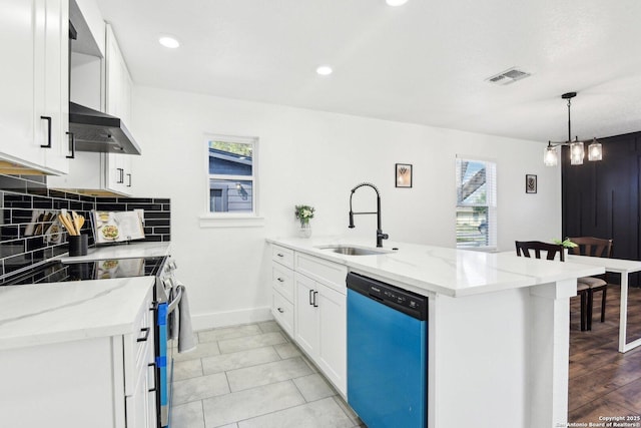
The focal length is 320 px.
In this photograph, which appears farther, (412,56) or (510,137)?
(510,137)

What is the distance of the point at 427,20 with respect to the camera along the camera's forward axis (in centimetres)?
208

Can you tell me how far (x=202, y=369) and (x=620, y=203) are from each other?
21.1 feet

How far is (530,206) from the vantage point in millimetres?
5457

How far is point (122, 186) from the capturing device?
2455 millimetres

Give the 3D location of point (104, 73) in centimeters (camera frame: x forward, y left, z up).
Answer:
(204, 136, 89)

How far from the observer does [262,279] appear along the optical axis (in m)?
3.59

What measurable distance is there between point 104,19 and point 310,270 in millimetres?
2131

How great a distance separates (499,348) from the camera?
1.42 metres

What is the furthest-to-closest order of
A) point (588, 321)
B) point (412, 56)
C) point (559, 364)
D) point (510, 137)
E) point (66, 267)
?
point (510, 137) → point (588, 321) → point (412, 56) → point (66, 267) → point (559, 364)

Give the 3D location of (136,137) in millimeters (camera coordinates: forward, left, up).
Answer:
(3064, 1746, 723)

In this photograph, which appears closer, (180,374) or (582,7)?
(582,7)

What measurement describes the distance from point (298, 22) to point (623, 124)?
5028 mm

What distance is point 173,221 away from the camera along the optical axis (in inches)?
127

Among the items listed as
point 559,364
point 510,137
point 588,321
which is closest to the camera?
point 559,364

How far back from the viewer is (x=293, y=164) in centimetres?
376

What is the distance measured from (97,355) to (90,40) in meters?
1.83

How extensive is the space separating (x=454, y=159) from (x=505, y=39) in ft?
8.57

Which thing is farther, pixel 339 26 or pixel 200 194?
pixel 200 194

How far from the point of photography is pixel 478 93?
11.0 feet

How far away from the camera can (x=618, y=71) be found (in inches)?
110

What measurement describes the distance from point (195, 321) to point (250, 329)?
1.85 ft

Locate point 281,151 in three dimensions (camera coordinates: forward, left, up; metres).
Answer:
(3.71, 0.44, 0.71)
